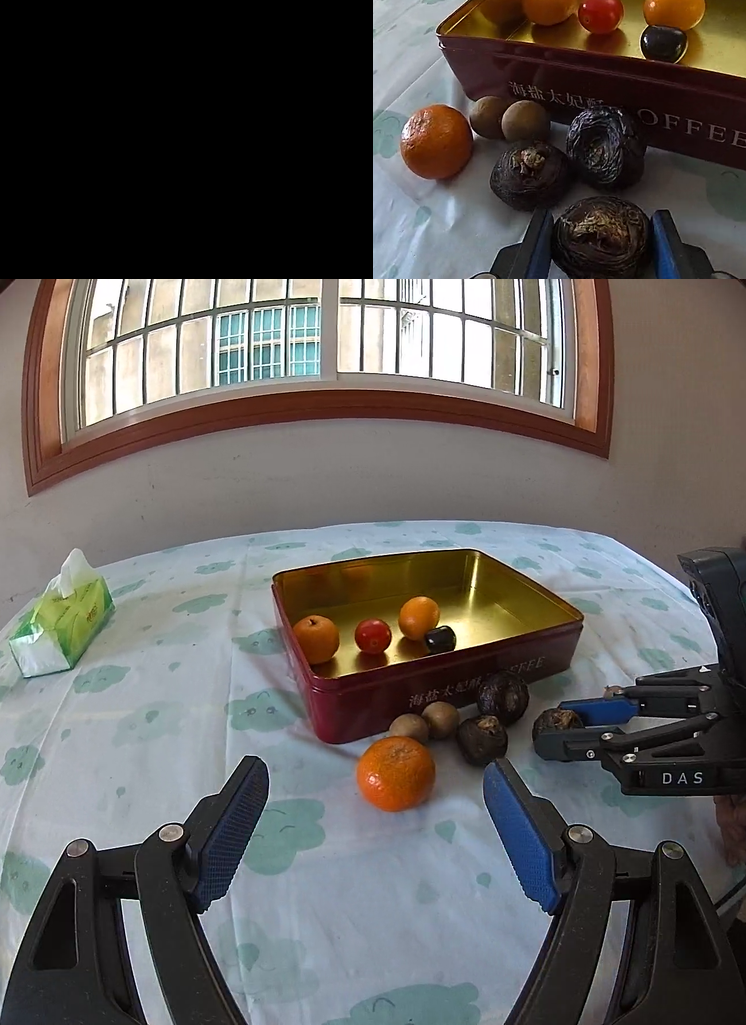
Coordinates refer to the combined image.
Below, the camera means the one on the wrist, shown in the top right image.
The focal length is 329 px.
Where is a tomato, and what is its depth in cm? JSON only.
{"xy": [601, 13], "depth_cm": 20.8}
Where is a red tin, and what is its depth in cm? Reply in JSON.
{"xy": [711, 142], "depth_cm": 13.7}
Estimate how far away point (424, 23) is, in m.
0.308
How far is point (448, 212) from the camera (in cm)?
15.0
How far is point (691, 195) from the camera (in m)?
0.138
